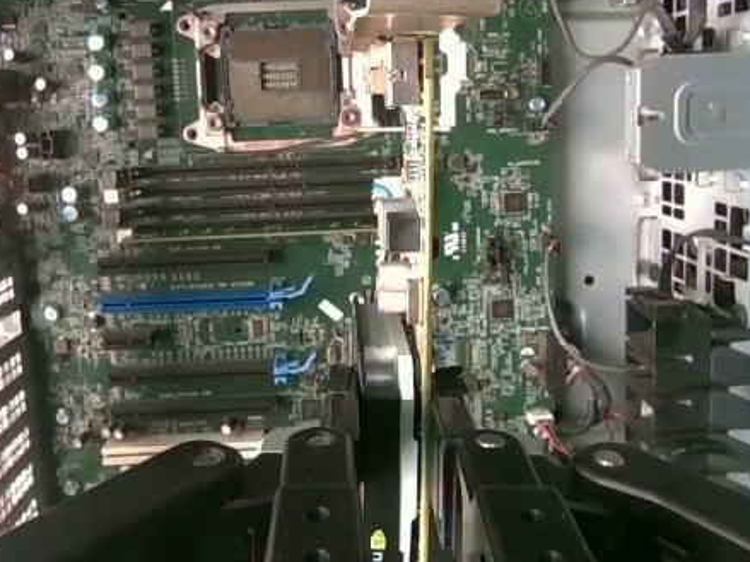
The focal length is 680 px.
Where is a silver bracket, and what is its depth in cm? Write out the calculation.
Location: (708, 111)
Edges: (731, 53), (731, 169)
Size in pixels = 169 − 53 = 116 px
Real size ≈ 4.8 cm
Distance = focal length × real size / size in pixels = 680 × 4.8 / 116 = 28.1 cm
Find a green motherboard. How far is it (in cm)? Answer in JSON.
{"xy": [204, 270], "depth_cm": 35.9}
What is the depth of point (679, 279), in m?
0.35
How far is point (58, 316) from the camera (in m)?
0.36
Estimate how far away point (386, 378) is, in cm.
13.9
